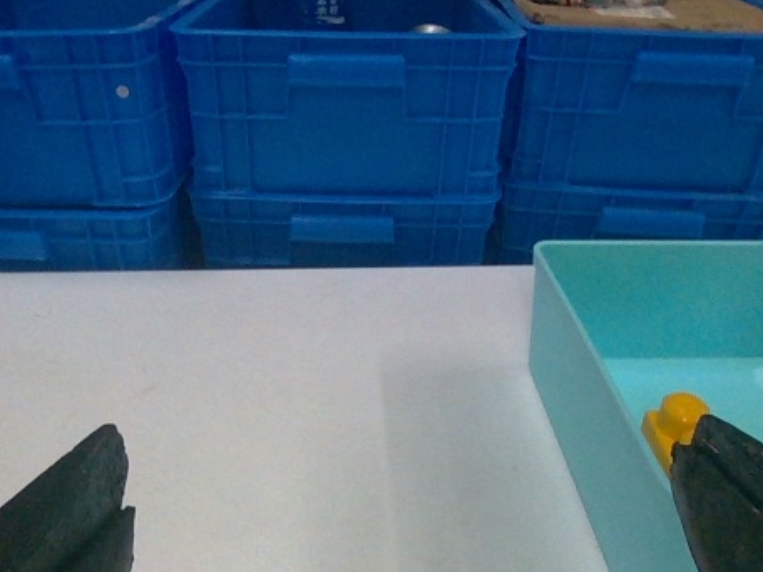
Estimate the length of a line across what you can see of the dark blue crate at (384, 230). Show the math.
Actual size: about 28.8 cm
Edges: (201, 229), (485, 232)
Size in the image = sqrt((485 - 201)^2 + (232 - 229)^2) = 284 px
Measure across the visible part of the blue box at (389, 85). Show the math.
Actual size: about 28.8 cm
Edges: (188, 85), (506, 85)
Size in the image = 506 - 188 = 318 px
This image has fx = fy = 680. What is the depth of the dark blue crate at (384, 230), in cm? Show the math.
Distance from the camera = focal length * actual size / size in the image = 680 * 28.8 / 284 = 69.0 cm
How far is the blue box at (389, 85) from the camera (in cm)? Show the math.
Distance from the camera = focal length * actual size / size in the image = 680 * 28.8 / 318 = 61.6 cm
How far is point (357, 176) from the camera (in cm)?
65.7
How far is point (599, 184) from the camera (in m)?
0.70
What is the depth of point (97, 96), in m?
0.57
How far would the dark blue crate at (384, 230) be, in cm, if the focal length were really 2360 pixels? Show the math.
Distance from the camera = focal length * actual size / size in the image = 2360 * 28.8 / 284 = 239.3 cm
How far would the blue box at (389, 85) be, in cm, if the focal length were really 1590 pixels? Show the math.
Distance from the camera = focal length * actual size / size in the image = 1590 * 28.8 / 318 = 144.0 cm
